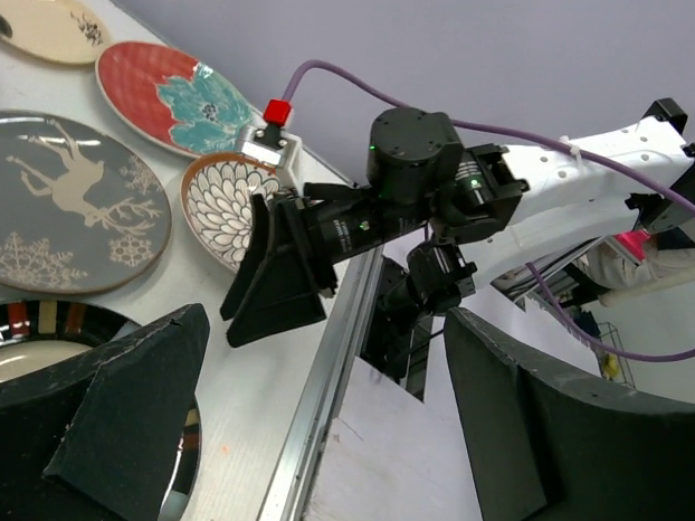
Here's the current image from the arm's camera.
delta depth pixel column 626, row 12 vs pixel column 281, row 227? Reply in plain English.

Pixel column 626, row 12 is farther from the camera than pixel column 281, row 227 by 277 mm.

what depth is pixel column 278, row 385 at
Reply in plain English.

The distance between the lens and pixel column 278, row 385 is 464 mm.

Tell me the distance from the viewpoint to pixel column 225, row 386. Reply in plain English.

From where the picture was taken, pixel column 225, row 386 is about 427 mm away.

